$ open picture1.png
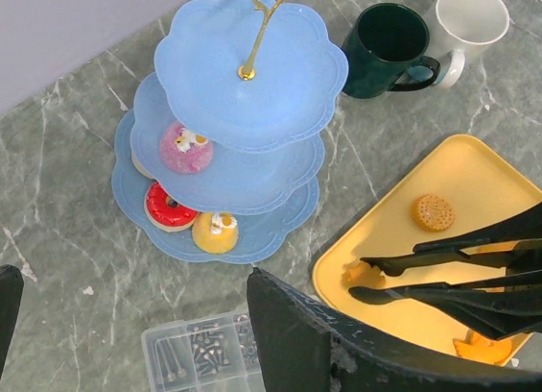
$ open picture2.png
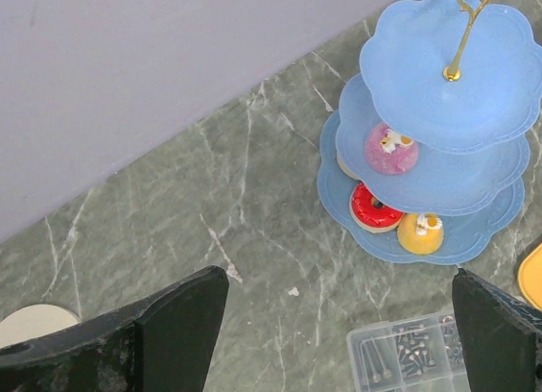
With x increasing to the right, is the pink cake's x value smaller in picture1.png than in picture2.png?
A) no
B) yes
B
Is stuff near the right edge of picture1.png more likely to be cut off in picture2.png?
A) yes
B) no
A
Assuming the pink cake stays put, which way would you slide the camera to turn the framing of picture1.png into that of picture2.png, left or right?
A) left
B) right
A
